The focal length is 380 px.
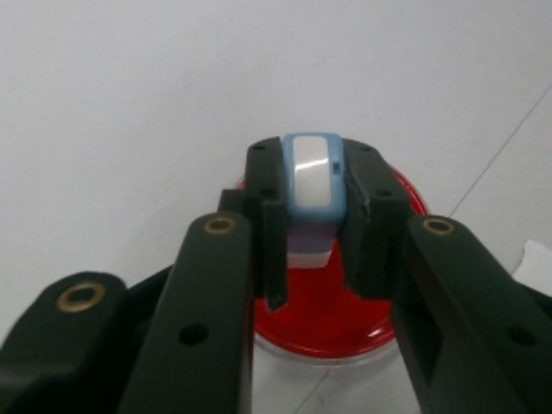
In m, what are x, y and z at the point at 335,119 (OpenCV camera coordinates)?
(0.026, -0.038, 0.162)

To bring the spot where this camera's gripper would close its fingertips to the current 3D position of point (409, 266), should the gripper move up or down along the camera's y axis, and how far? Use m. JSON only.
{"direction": "down", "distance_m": 0.017}

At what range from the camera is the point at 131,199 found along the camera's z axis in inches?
6.10

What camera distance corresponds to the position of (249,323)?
6.3 centimetres

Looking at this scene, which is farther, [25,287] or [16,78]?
[16,78]

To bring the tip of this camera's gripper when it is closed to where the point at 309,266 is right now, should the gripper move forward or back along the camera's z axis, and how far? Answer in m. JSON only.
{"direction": "forward", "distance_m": 0.020}

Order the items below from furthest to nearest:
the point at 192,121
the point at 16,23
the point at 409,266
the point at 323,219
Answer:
the point at 16,23 > the point at 192,121 > the point at 323,219 > the point at 409,266

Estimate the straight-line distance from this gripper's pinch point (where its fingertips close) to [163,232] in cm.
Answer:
6.8

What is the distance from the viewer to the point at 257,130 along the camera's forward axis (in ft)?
0.53

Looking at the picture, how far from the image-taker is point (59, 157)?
0.16 meters

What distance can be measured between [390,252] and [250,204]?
0.03 m

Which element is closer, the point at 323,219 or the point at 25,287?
the point at 323,219

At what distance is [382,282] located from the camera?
0.09 m

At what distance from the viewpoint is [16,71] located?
182 millimetres

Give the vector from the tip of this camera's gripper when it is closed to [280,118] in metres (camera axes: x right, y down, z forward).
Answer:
(-0.005, -0.034, 0.057)

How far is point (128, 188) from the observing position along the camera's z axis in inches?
6.17

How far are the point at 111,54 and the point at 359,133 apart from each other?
126mm

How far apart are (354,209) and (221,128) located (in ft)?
0.30

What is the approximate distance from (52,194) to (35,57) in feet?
0.25

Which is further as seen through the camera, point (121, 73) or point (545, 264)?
point (121, 73)

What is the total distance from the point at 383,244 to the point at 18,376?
0.230 ft

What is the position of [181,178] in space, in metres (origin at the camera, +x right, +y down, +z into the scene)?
(-0.039, -0.012, 0.157)

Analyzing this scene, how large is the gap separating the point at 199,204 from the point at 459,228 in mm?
103

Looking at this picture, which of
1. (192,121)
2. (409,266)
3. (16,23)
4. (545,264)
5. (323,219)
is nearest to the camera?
(409,266)

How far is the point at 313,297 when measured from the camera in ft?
0.41

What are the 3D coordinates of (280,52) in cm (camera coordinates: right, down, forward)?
(0.2, -7.3, 17.7)

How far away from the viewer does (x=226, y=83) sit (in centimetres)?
17.3
